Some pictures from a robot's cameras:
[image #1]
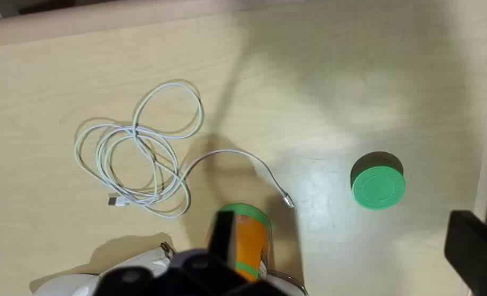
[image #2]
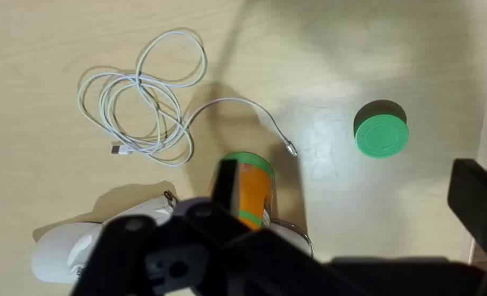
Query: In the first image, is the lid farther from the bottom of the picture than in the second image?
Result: No.
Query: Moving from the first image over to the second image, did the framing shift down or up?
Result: Down.
